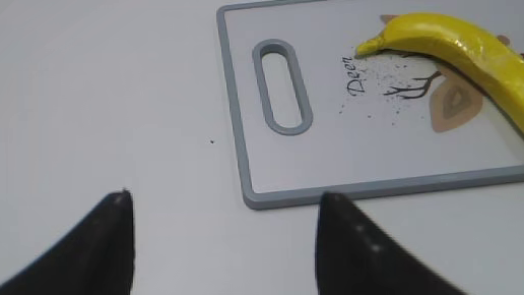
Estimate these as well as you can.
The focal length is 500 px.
Q1. Advance the TCP 200 millimetres along its approach direction: would it remain short of the board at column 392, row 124? True or false?
A1. True

Q2. Before grasping the board, does the gripper need to go left? True or false?
A2. False

